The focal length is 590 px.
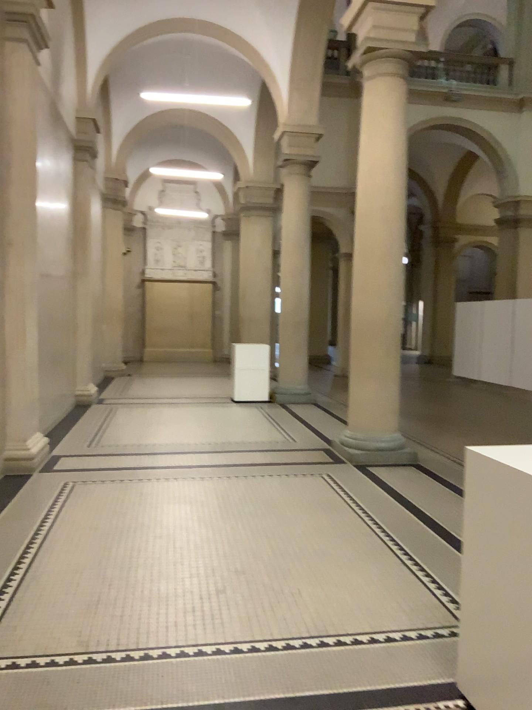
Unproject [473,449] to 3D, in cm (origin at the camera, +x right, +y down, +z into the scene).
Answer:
(80, 37, 229)

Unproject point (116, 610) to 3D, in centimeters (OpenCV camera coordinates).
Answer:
(-75, 128, 296)

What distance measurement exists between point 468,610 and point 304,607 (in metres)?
1.01

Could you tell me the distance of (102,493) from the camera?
479 centimetres

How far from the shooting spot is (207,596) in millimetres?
3119

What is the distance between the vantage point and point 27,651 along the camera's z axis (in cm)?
260

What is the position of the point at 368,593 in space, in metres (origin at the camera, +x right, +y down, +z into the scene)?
(0.55, 1.29, 3.19)

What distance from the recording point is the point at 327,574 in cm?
342

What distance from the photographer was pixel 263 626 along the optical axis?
9.28ft

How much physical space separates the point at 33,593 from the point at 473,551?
7.42ft

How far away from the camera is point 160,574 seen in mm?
3379

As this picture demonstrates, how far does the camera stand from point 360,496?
4.85 metres

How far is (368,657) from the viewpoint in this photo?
2.60m

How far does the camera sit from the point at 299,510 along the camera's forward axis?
4.52 m
